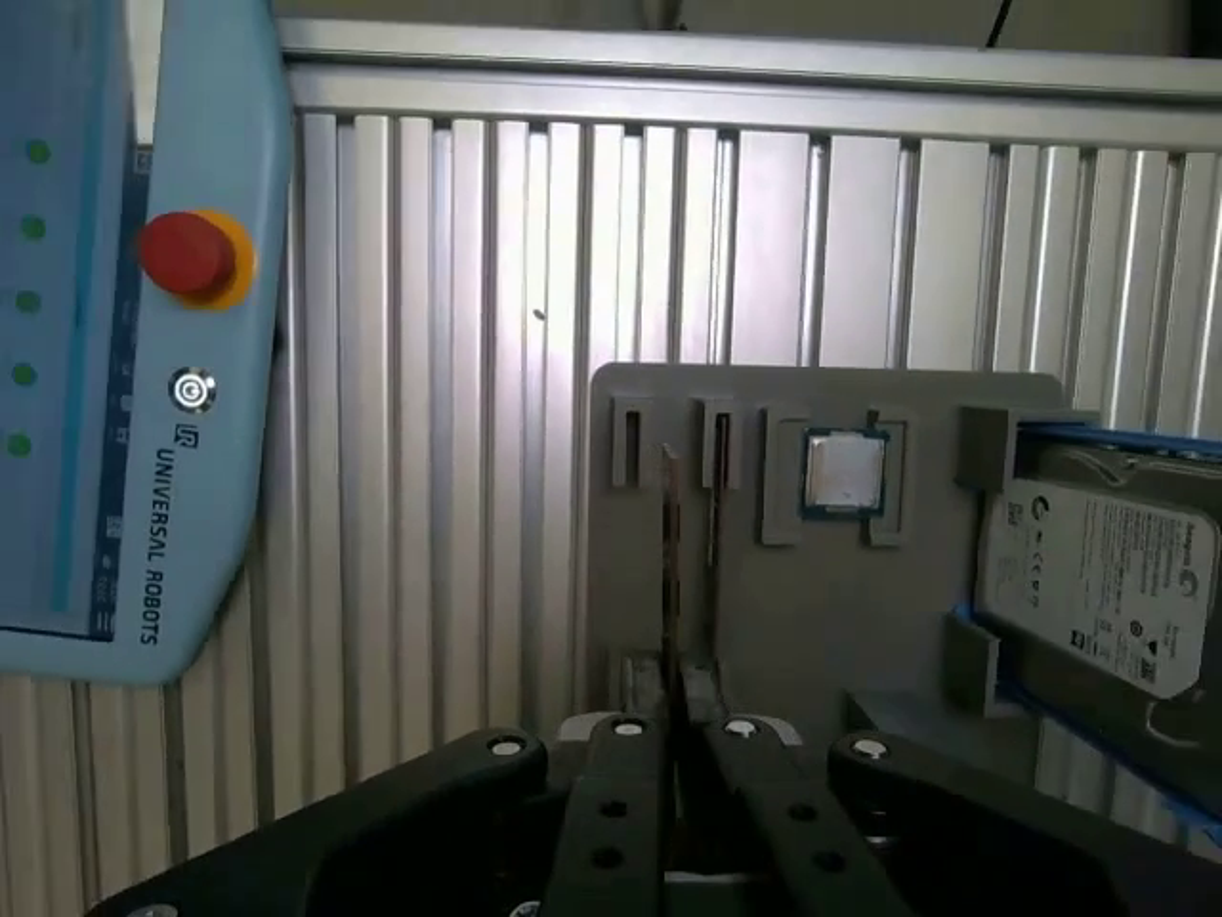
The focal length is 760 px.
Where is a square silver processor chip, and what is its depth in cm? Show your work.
Location: (842, 457)
Endpoints: (844, 430), (844, 512)
Apparent size = 512 − 430 = 82 px
Real size ≈ 3.5 cm
Depth = focal length × real size ÷ apparent size = 760 × 3.5 ÷ 82 = 32.4 cm
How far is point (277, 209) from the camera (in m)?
0.29
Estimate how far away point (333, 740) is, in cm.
33.8
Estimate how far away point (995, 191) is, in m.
0.33
